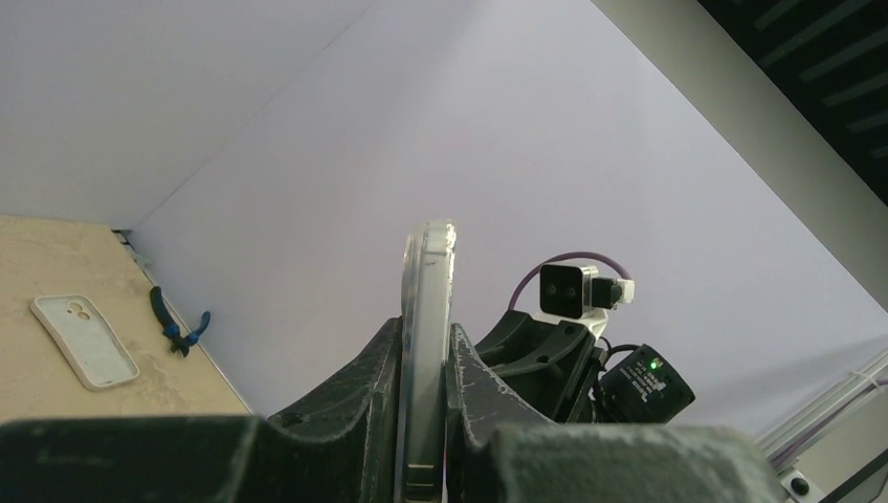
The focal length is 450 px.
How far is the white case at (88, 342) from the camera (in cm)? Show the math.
Physical size ≈ 15.3 cm
Edges: (55, 296), (117, 384)
Apparent size = sqrt((117 - 55)^2 + (384 - 296)^2) = 108 px
Depth = focal length * physical size / apparent size = 450 * 15.3 / 108 = 63.8 cm
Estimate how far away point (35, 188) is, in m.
0.65
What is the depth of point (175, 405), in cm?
66.4
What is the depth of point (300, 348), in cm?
84.4
